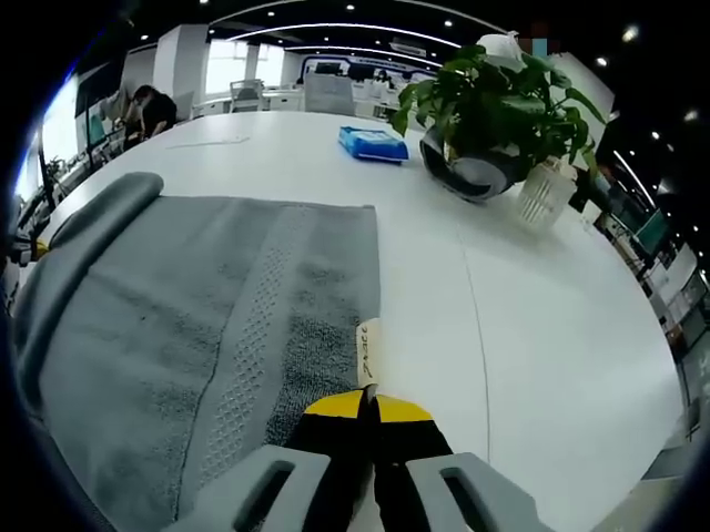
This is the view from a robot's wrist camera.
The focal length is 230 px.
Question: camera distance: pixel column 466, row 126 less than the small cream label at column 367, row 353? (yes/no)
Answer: No.

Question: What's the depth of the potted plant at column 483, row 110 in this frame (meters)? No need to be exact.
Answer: Roughly 0.22 m.

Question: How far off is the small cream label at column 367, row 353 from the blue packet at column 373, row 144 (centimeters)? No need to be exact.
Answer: I get 38 cm.

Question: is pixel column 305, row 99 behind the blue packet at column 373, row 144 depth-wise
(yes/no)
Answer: Yes.

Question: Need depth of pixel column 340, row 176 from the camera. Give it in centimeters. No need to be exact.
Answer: 31 cm.

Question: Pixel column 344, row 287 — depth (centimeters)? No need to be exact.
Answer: It's 15 cm away.

